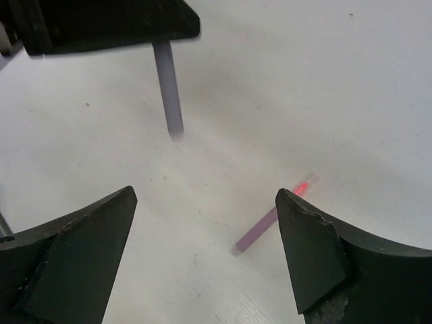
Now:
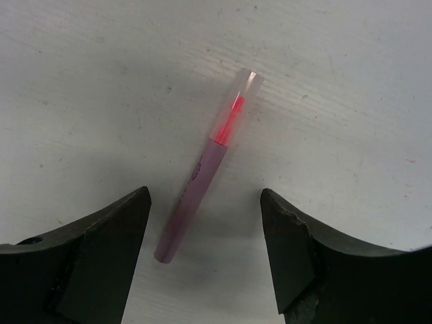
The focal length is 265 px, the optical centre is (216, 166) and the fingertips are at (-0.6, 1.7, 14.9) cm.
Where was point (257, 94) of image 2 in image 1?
[315, 184]
